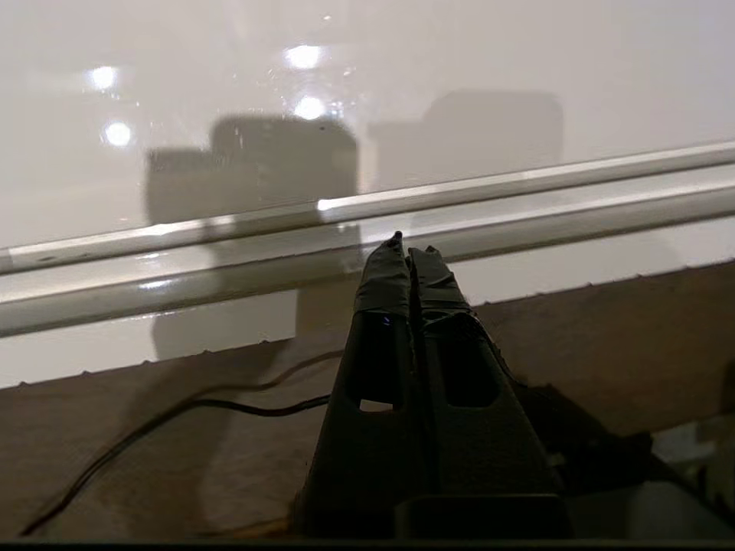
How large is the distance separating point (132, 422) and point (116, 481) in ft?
0.303

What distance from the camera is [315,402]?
650mm

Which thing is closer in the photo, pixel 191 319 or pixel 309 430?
pixel 191 319

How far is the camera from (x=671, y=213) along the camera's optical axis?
1.083 feet

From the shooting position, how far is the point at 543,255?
31.7 cm

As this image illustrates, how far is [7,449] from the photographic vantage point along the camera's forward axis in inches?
24.13

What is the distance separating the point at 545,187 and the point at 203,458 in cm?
56.1

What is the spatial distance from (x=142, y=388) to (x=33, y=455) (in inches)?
6.81

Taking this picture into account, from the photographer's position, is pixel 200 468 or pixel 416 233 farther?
pixel 200 468

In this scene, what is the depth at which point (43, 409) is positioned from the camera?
60.5 cm

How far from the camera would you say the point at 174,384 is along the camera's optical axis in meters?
0.617

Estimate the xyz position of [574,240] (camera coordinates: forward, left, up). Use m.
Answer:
(0.321, -0.134, 0.023)

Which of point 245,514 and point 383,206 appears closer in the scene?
point 383,206

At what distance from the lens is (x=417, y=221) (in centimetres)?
29.7

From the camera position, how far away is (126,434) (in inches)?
24.79

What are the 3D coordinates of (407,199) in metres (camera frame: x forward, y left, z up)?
(0.290, -0.024, 0.045)

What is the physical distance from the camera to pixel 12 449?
61.4cm

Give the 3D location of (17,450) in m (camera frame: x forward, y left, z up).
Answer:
(0.615, 0.447, -0.224)

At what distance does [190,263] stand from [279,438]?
1.447 feet

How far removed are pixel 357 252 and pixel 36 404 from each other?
0.543 meters

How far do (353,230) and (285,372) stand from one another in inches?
14.84
